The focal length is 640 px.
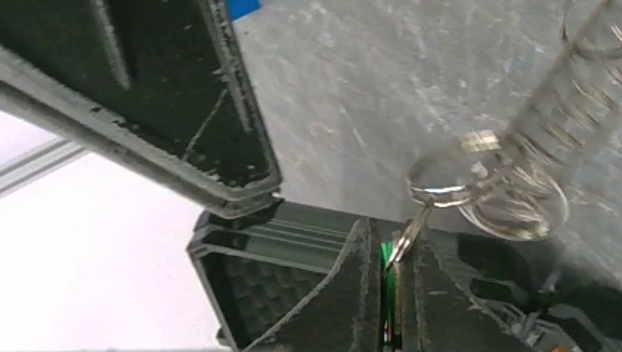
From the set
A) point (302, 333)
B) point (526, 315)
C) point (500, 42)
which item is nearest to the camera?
point (302, 333)

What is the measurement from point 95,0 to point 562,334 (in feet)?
1.010

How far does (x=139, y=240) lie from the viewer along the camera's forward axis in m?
0.901

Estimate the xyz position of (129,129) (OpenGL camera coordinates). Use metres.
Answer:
(-0.036, 0.010, -0.135)

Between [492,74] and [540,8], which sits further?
[492,74]

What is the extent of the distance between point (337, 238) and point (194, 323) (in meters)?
0.501

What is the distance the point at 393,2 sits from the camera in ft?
1.335

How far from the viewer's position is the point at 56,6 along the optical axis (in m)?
0.139

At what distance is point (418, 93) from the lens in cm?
44.2

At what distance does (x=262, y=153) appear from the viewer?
0.139 meters

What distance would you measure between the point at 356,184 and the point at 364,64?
17.5cm

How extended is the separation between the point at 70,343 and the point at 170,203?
21.6 cm

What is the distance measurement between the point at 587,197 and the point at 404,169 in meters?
0.197

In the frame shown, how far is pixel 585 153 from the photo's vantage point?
12.88 inches

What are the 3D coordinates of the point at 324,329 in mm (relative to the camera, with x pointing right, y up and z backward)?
(2, -20, -85)

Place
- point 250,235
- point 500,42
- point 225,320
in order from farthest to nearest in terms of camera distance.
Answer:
point 225,320 > point 250,235 > point 500,42

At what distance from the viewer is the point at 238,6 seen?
592mm

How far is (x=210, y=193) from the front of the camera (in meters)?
0.147

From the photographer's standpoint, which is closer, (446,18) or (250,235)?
(446,18)

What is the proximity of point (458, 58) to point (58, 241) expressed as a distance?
0.688 meters

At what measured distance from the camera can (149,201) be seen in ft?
3.058

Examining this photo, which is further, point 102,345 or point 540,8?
point 102,345

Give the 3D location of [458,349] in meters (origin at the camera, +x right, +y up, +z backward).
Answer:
(0.018, -0.021, -0.075)
